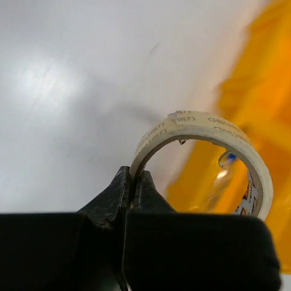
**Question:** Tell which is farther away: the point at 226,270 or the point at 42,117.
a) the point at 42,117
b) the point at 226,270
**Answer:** a

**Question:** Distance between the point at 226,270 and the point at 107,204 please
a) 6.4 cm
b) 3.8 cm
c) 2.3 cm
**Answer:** a

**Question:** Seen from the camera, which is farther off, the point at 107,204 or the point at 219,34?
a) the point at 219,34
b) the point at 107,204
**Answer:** a

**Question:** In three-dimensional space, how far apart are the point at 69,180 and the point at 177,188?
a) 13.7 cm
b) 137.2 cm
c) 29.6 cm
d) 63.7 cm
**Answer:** a

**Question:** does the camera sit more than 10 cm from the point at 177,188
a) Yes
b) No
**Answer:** a

